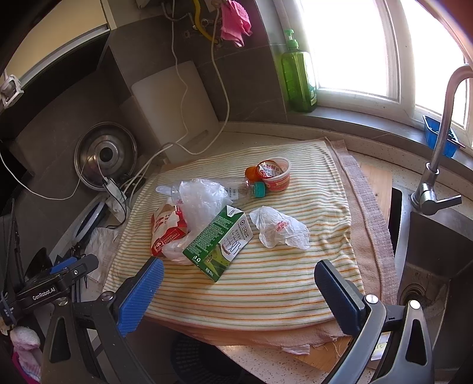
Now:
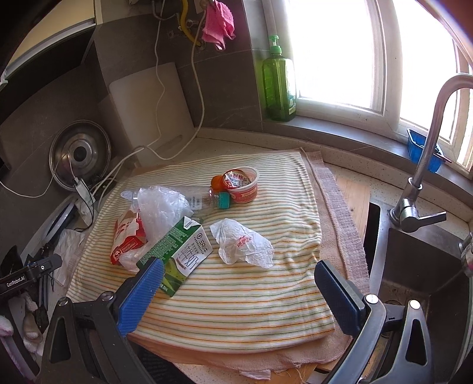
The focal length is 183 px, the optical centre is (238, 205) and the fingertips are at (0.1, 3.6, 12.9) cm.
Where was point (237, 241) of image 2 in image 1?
[276, 226]
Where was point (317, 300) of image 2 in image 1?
[350, 277]
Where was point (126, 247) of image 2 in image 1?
[167, 238]
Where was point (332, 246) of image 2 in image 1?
[361, 228]
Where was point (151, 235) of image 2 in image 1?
[194, 225]
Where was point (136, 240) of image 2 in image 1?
[178, 230]
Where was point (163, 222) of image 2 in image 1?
[206, 212]
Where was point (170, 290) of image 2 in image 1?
[215, 275]
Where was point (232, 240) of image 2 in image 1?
[271, 225]
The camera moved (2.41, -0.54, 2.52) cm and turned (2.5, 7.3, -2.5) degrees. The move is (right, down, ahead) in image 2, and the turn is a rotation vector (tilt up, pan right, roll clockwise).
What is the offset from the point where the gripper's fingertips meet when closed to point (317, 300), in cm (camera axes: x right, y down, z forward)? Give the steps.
Match in image 1: (350, 277)
Lens distortion: large, but it has little effect on this depth
Corrected for the turn = (350, 277) rotated by (-2.5, -7.3, 2.5) degrees = (319, 285)
Shift in y = 285 - 300 = -15 px
Pixels from centre = 285 - 205 = 80 px
Depth = (focal length * move down - pixels from centre * move ahead) / shift = (183 * (-0.54) - 80 * 2.52) / (-15) = (-98.82 - 201.6) / (-15) = -300.42 / (-15) = 20.0 cm
Right of the camera: about 10.4 cm
Down from the camera: about 12.5 cm
From the fingertips = (right, down, depth) - fingertips = (10.4, 12.5, 20.0) - (0.1, 3.6, 12.9) = (10.3, 8.9, 7.1) cm
Between the fingers? no
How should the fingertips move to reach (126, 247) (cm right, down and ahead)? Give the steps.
Match in image 1: (167, 238)
Lens distortion: too large to triangulate
Depth by eye: about 27.4 cm
Right of the camera: about -19.8 cm
Down from the camera: about 7.5 cm
From the fingertips = (right, down, depth) - fingertips = (-19.8, 7.5, 27.4) - (0.1, 3.6, 12.9) = (-19.9, 3.9, 14.5) cm
Between the fingers? no
